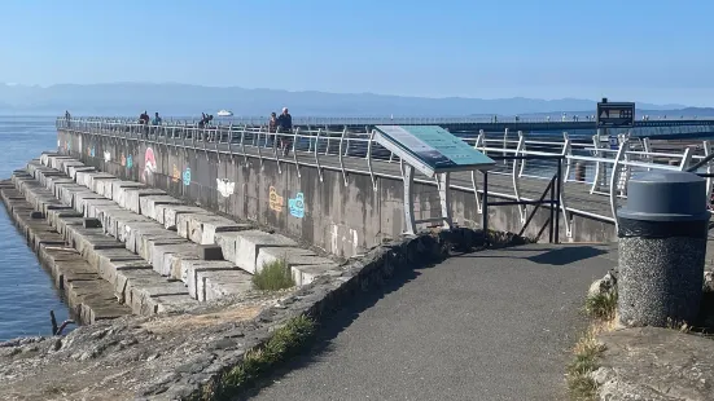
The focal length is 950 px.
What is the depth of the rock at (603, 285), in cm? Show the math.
Edges: (587, 296), (616, 275)
Actual size ≈ 31.8 cm
Size in pixels = √((616 − 587)² + (296 − 275)²) = 36 px
Depth = focal length × actual size ÷ size in pixels = 950 × 31.8 ÷ 36 = 839.2 cm
